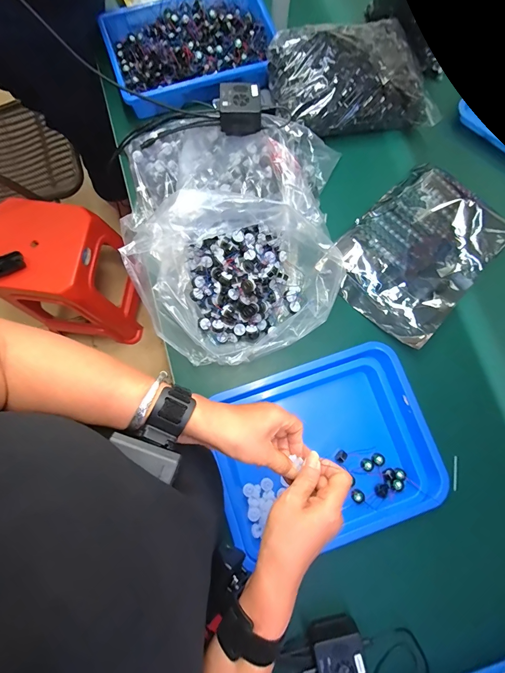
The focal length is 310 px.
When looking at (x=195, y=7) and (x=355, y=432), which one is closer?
(x=355, y=432)

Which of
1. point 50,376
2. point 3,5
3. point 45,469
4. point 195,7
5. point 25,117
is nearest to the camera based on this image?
point 45,469

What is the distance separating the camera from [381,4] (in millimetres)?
723

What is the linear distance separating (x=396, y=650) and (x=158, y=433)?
1.874 feet

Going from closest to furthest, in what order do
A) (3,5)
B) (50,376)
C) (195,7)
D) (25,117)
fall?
1. (50,376)
2. (3,5)
3. (195,7)
4. (25,117)

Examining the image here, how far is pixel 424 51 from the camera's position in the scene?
717 mm

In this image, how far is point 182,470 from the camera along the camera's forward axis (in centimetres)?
31.5

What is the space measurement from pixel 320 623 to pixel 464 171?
0.984 metres

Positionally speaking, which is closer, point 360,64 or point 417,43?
point 360,64

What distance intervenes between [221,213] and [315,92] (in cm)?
38.2

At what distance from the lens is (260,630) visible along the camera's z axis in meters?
0.274

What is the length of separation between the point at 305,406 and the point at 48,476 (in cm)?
45.2

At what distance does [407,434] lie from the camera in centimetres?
56.0

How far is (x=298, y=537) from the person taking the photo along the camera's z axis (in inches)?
11.54

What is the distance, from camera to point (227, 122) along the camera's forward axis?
0.574 m

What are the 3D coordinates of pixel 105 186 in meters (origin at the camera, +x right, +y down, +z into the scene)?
(-0.532, -0.543, 1.122)

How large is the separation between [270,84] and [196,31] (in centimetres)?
20.9

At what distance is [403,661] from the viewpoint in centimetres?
49.7

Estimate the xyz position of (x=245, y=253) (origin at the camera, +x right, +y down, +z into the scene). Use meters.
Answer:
(-0.012, -0.146, 0.542)

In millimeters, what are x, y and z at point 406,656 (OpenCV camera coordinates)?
(248, 515, 499)

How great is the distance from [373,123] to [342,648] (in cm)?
97.9

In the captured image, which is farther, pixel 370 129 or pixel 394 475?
pixel 370 129

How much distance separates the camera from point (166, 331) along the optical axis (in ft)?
1.900
